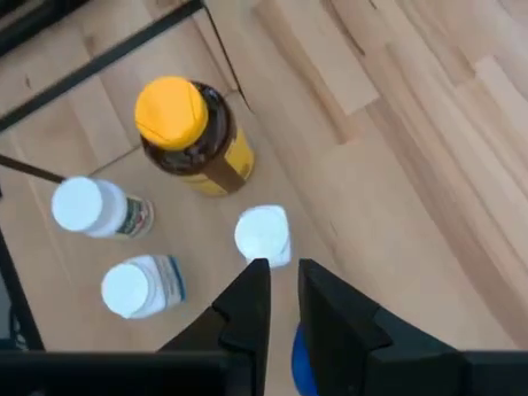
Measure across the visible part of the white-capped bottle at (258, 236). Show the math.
Physical size: about 4.2 cm
Opposite edges: (234, 236), (290, 236)
Apparent size = 290 - 234 = 56 px
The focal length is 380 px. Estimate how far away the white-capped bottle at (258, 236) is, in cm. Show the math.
Depth = focal length * physical size / apparent size = 380 * 4.2 / 56 = 28.5 cm
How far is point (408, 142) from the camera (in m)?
0.395
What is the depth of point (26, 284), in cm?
44.6
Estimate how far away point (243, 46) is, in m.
0.443
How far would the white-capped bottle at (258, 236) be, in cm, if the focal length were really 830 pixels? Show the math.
Depth = focal length * physical size / apparent size = 830 * 4.2 / 56 = 62.2 cm
